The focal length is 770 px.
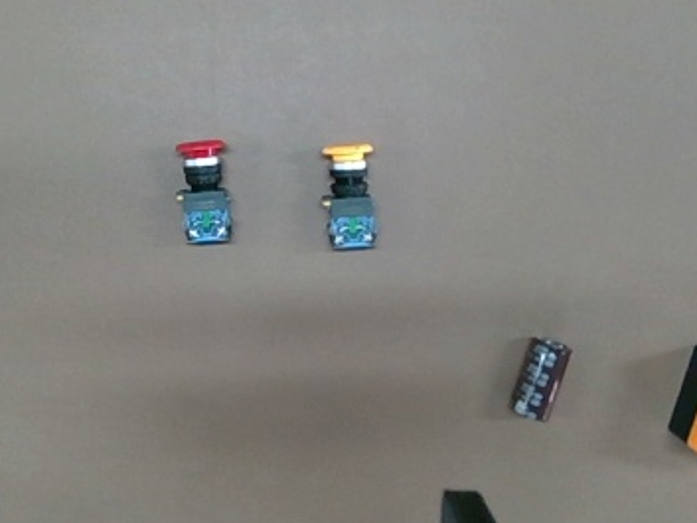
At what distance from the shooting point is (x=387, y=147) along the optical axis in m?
0.608

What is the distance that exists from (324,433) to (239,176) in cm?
22.2

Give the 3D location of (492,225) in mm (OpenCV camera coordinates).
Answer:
(114, -29, 623)

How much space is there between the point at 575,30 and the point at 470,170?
135 mm

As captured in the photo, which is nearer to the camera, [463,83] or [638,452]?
[463,83]

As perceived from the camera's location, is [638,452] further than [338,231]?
Yes

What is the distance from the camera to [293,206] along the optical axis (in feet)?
1.998

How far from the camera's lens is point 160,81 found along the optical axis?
23.13 inches

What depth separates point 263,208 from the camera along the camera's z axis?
608mm

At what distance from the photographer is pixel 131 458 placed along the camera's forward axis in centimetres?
62.8

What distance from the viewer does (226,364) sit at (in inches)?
24.53

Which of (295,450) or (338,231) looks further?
(295,450)

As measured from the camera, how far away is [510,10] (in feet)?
1.970

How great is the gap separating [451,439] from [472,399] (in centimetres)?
3.8

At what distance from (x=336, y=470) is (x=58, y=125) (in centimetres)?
36.2

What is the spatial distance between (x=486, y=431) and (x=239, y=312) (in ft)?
0.739

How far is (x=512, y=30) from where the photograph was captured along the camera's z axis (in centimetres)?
60.2

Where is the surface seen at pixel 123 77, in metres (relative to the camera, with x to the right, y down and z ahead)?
(-0.178, -0.145, 0.585)

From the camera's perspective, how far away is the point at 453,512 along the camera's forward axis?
146 millimetres

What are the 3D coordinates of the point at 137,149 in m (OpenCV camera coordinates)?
(-0.168, -0.090, 0.593)

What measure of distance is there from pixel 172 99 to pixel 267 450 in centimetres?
29.7
